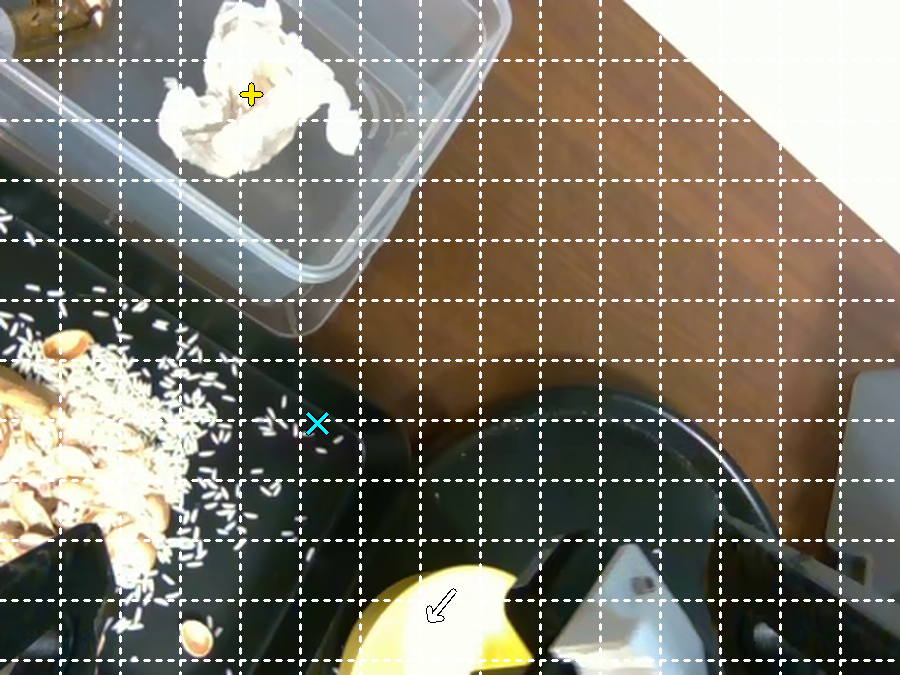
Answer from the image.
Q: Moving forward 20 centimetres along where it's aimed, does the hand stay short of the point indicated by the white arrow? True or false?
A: false
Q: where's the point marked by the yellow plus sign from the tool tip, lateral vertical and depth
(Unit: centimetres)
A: Getting the fingertips onto the point marked by the yellow plus sign requires moving 7.8 centimetres to the left, 4.9 centimetres up and 24.7 centimetres forward.
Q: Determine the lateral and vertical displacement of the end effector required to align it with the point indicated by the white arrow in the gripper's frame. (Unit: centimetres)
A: To face the point indicated by the white arrow head-on, the hand should translate 0.9 centimetres to the right and 17.6 centimetres down.
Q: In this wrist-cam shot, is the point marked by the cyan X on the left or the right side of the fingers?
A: Measured against the claw, the point marked by the cyan X lies left.
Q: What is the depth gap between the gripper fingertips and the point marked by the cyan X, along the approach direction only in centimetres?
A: Counting only the direction the gripper points, the point marked by the cyan X is ahead of the jaw tips by 20.0 centimetres.
